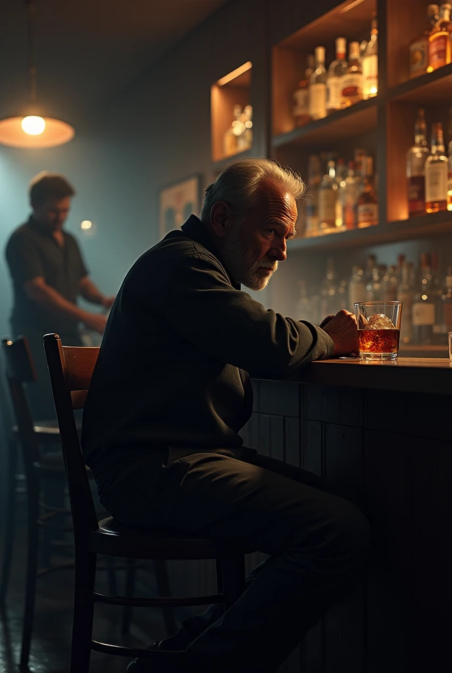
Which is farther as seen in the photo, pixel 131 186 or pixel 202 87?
pixel 131 186

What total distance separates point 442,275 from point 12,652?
75.1 inches

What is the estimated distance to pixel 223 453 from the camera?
4.35ft

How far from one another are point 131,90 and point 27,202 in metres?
1.21

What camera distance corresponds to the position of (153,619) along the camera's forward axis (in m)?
2.46

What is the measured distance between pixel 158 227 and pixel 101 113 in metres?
1.27

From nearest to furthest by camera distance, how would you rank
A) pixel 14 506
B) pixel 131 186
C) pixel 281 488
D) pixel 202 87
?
pixel 281 488
pixel 14 506
pixel 202 87
pixel 131 186

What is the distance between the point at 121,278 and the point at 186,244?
3.61 m

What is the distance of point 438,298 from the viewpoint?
257 cm

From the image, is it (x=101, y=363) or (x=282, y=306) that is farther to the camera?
(x=282, y=306)

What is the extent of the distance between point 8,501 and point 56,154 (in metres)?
3.32

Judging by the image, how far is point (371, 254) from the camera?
295 centimetres

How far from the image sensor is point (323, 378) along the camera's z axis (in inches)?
49.5

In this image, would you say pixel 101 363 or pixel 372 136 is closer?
pixel 101 363

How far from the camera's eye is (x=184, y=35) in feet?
12.7

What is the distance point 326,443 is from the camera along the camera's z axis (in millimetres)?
1465

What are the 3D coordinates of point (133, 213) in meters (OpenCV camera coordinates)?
(-0.60, -0.81, 4.69)

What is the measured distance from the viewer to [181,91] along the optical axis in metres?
3.99

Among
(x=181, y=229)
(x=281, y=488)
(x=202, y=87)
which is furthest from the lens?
(x=202, y=87)

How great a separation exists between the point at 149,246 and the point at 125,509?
3.26 metres

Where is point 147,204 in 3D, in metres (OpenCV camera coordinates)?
(-0.49, -0.83, 4.49)

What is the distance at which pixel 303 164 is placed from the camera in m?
3.15

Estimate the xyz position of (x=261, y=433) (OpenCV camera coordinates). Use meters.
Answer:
(0.09, 0.24, 1.74)
